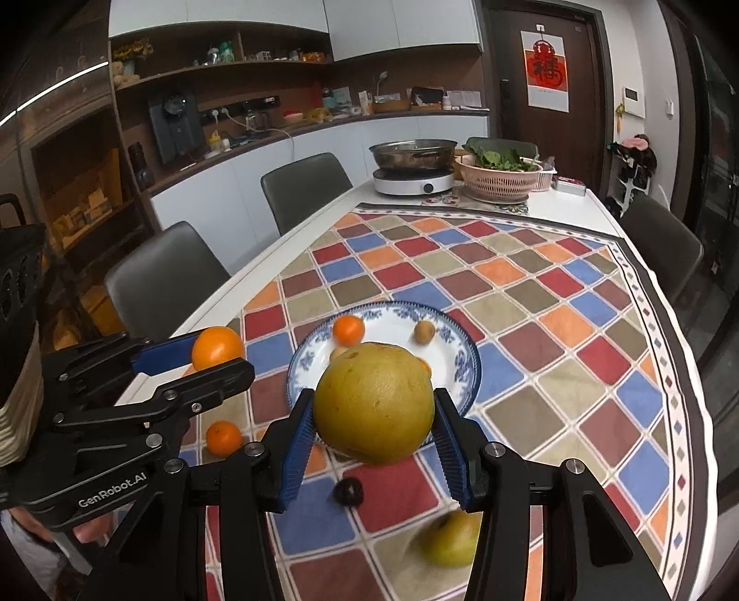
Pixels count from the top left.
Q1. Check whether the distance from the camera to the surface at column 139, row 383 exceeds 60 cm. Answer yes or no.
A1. No

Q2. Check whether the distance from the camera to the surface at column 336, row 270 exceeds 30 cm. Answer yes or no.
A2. Yes

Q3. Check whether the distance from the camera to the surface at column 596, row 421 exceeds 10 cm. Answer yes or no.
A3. Yes

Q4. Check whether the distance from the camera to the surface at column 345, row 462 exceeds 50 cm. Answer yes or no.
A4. No

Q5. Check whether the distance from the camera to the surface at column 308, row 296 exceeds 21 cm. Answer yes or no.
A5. Yes

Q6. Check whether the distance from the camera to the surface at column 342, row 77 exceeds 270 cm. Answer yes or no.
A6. No

